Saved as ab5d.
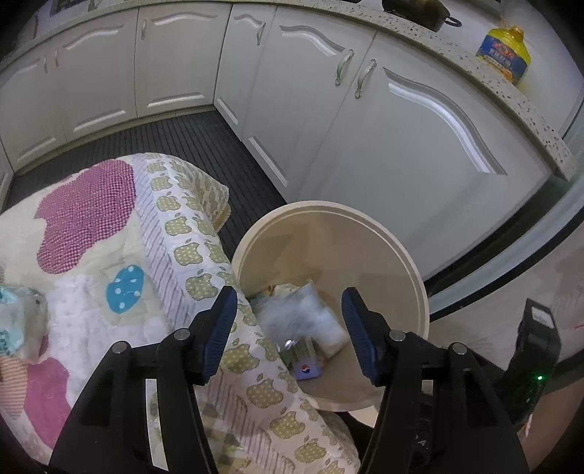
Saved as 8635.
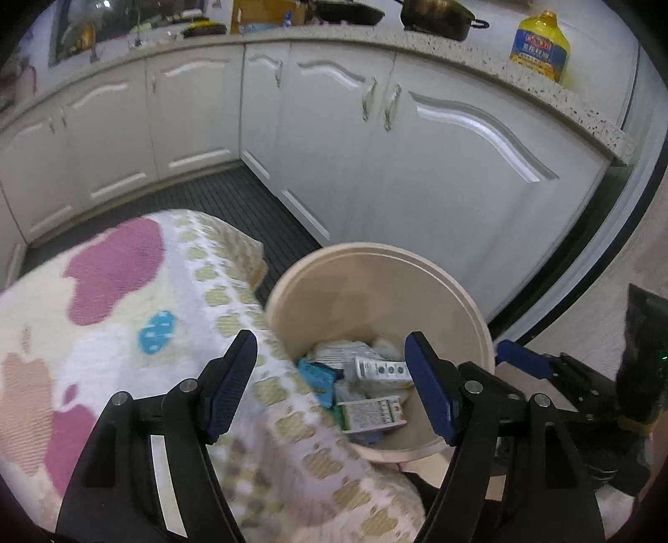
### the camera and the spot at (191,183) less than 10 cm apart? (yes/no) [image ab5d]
No

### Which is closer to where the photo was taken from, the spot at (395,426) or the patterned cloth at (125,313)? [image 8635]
The patterned cloth at (125,313)

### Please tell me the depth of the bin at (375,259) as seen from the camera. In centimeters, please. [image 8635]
34.7 cm

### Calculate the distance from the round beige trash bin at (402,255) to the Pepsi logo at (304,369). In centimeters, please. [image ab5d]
25.9 cm

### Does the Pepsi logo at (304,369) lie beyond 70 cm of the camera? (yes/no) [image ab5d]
No

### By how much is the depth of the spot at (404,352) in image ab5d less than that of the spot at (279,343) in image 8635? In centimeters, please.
10.4 cm

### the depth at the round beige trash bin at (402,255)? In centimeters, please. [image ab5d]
30.5 cm

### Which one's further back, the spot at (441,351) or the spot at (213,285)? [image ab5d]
The spot at (213,285)

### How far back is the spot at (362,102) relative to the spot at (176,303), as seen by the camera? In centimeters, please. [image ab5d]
29.8 cm

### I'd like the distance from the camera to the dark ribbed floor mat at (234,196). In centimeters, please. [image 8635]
109.7 cm

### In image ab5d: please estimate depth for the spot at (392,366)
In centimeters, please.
6.4 cm

